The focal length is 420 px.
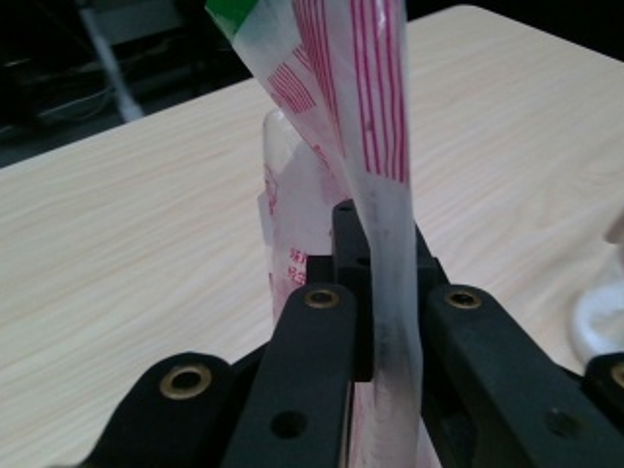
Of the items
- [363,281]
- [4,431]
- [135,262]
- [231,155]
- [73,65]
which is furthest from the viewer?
[73,65]

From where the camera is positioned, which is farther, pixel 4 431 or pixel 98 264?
pixel 98 264

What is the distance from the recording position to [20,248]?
35.6cm

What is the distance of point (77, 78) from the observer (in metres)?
1.809

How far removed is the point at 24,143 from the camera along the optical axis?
151.6 centimetres

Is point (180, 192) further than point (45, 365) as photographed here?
Yes

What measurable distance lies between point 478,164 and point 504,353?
355mm

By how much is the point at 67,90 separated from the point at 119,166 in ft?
5.492

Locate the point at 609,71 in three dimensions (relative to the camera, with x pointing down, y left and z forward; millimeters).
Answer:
(-193, -352, 475)

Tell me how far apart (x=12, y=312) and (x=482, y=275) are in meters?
0.338

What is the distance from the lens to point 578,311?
26.9 centimetres

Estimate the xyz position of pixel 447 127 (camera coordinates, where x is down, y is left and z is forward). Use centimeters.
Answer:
(-10.8, -13.8, 42.3)

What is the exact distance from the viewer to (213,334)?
288 millimetres

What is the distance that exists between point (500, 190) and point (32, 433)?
0.375 metres

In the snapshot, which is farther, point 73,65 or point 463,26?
point 73,65

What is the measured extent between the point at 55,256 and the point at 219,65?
100.0cm

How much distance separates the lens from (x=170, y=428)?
0.172ft

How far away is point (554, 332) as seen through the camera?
0.266 m

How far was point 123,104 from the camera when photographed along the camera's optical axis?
62.80 inches

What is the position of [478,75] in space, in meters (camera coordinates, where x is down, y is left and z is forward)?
(-0.188, -0.198, 0.488)

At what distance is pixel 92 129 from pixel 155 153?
1348mm

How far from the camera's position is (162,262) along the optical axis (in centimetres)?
33.4

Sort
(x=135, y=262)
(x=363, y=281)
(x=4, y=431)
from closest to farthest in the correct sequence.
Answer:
(x=363, y=281)
(x=4, y=431)
(x=135, y=262)
